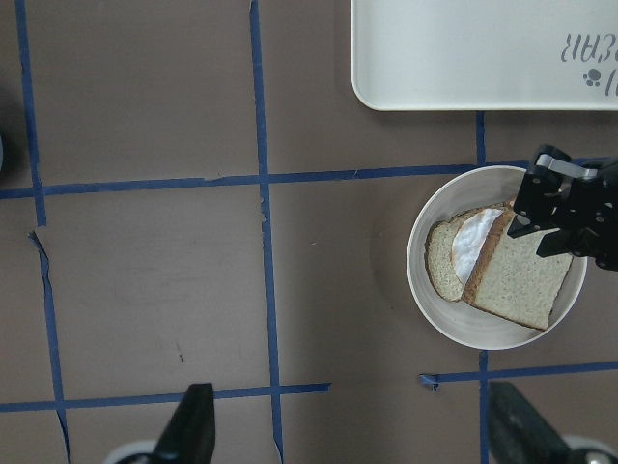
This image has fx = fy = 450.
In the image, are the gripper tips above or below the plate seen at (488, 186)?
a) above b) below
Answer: b) below
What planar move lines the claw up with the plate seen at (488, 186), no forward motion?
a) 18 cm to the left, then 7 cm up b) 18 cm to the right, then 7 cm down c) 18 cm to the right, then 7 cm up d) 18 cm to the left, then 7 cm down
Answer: c) 18 cm to the right, then 7 cm up
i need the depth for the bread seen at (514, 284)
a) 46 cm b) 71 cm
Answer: a) 46 cm
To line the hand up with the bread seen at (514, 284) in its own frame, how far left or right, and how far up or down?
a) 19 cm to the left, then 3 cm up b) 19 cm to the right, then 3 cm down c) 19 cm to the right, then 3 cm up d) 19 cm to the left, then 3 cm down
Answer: b) 19 cm to the right, then 3 cm down
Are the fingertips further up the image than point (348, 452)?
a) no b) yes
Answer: b) yes
